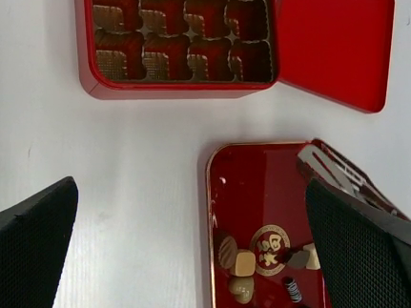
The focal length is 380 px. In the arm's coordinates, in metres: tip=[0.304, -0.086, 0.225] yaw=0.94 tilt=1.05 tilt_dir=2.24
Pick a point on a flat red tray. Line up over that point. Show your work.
Flat red tray: pixel (260, 188)
Spot straight below the gripper: (95, 187)
Gap right in the picture ≈ 0.178 m
Gap up in the picture ≈ -0.001 m
Picture right, in the arm's axes = (cos(yaw), sin(yaw)) = (cos(0.94), sin(0.94)) = (0.590, 0.808)
Picture up, in the arm's axes = (-sin(yaw), cos(yaw)) = (-0.808, 0.590)
Move = gap right × picture right + gap up × picture up = 0.178 × (0.590, 0.808) + (-0.001) × (-0.808, 0.590) = (0.106, 0.143) m
Target = tip + move = (0.304, -0.086) + (0.106, 0.143) = (0.410, 0.057) m
Length of the move = √(0.106² + 0.143²) = 0.178 m
Already lined up (within 0.02 m)? 0.178 ≥ 0.02, so no
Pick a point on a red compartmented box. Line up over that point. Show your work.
Red compartmented box: pixel (179, 90)
Spot straight below the gripper: (95, 187)
Gap right in the picture ≈ 0.060 m
Gap up in the picture ≈ 0.084 m
Picture right, in the arm's axes = (cos(yaw), sin(yaw)) = (cos(0.94), sin(0.94)) = (0.590, 0.808)
Picture up, in the arm's axes = (-sin(yaw), cos(yaw)) = (-0.808, 0.590)
Move = gap right × picture right + gap up × picture up = 0.060 × (0.590, 0.808) + 0.084 × (-0.808, 0.590) = (-0.032, 0.098) m
Target = tip + move = (0.304, -0.086) + (-0.032, 0.098) = (0.272, 0.012) m
Length of the move = √((-0.032)² + 0.098²) = 0.103 m
Already lined up (within 0.02 m)? 0.103 ≥ 0.02, so no
